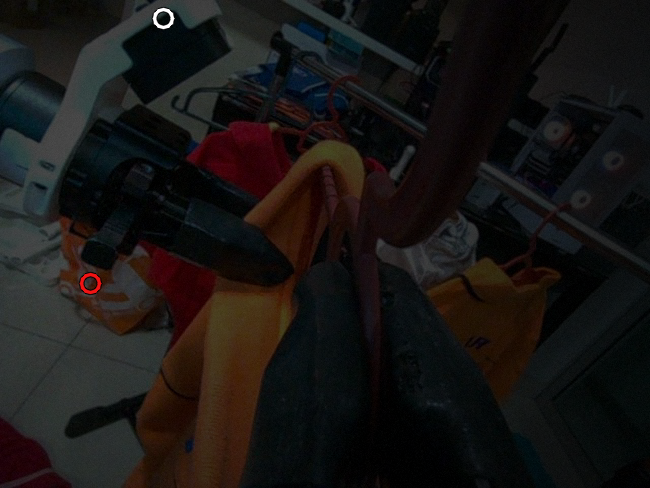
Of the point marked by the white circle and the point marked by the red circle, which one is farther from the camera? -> point marked by the red circle
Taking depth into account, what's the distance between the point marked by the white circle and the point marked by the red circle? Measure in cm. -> 97.6
